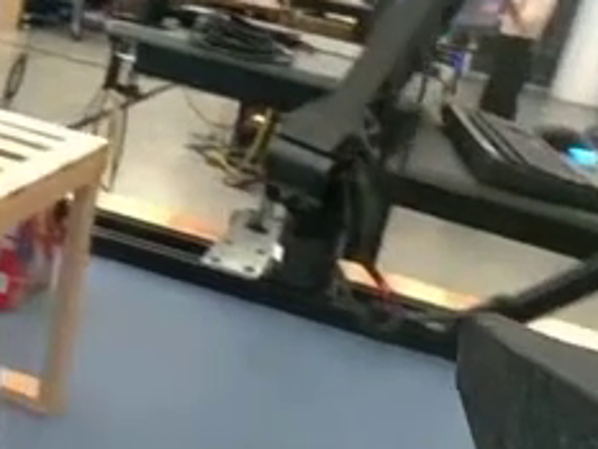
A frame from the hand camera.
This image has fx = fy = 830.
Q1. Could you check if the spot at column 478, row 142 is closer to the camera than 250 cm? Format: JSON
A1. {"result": true}

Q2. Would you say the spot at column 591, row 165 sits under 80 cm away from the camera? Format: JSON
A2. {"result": false}

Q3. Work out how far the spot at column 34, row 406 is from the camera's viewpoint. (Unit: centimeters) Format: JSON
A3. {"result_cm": 48.6}

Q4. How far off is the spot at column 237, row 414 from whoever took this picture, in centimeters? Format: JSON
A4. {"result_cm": 55.0}

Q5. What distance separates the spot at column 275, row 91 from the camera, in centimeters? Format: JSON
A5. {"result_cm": 111.3}

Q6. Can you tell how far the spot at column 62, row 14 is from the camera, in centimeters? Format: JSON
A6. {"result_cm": 556.5}

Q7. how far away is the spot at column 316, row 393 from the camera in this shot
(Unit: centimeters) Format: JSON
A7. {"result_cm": 60.2}

